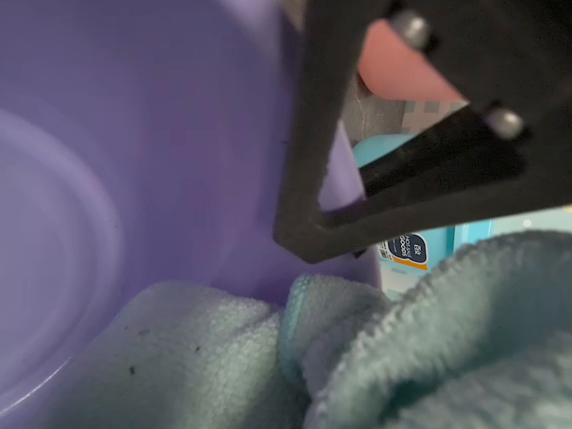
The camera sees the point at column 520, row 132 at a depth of 2.2 inches.
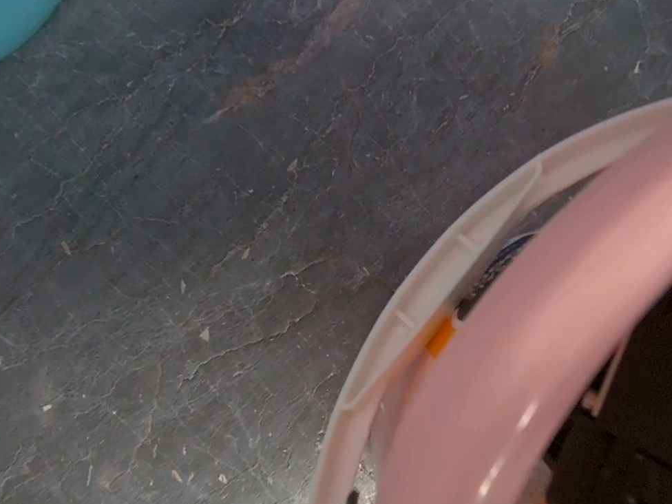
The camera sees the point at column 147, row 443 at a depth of 9.0 inches.
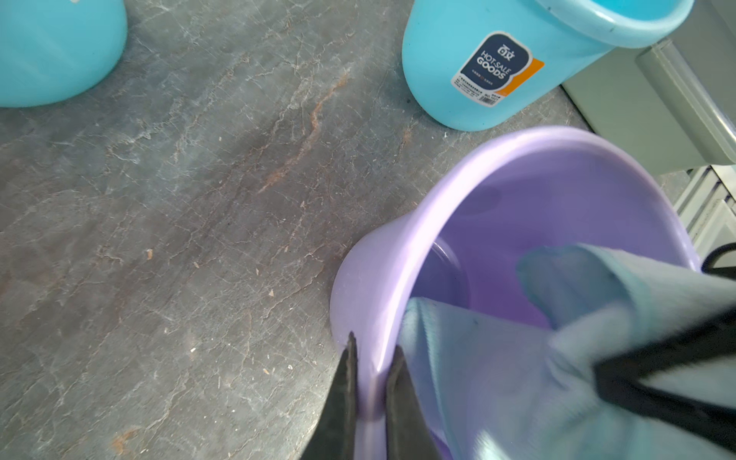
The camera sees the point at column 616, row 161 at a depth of 4.9 inches.
